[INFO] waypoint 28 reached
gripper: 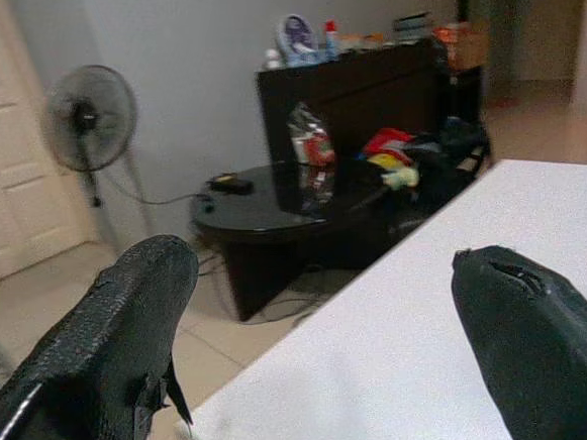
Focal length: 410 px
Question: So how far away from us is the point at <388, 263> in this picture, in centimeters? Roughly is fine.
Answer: 47cm.

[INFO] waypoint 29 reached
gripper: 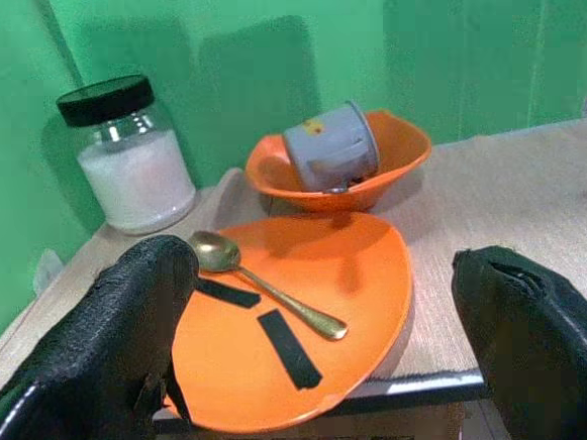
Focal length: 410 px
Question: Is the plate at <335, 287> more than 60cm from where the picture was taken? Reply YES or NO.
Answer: NO.

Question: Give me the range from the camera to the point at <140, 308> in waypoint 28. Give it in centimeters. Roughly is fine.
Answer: 7cm.

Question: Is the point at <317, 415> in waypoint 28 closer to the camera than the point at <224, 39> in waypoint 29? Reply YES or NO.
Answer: YES.

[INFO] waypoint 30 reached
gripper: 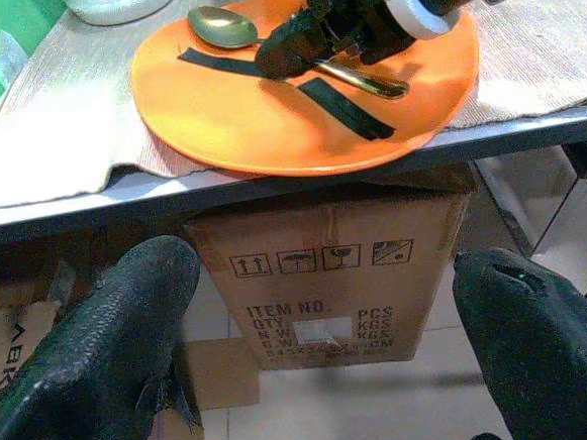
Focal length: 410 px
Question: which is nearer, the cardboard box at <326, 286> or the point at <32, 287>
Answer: The point at <32, 287>.

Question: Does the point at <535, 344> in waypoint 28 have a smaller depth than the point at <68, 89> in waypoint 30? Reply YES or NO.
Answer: YES.

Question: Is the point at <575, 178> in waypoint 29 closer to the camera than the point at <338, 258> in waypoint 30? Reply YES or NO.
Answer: YES.

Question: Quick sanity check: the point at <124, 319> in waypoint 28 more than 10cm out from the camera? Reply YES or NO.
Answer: NO.

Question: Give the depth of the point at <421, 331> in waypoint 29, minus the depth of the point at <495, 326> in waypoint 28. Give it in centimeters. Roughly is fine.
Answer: 19cm.

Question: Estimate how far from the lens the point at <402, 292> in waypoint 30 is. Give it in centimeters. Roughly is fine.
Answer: 59cm.

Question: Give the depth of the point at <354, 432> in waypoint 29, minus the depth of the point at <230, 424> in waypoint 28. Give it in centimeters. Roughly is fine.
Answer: 18cm.

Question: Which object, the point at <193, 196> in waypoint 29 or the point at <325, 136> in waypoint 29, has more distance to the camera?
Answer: The point at <193, 196> in waypoint 29.

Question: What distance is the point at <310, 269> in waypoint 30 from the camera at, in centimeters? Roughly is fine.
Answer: 54cm.

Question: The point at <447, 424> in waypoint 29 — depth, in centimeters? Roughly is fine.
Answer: 48cm.

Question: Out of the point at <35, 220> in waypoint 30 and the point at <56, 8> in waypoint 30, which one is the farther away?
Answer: The point at <56, 8> in waypoint 30.

